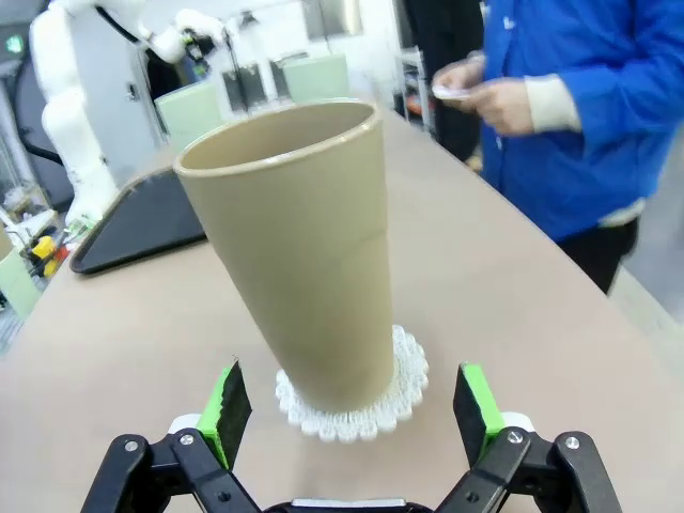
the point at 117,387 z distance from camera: 0.267 m
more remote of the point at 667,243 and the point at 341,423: The point at 667,243
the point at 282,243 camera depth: 0.132 m
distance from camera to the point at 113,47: 3.342 m
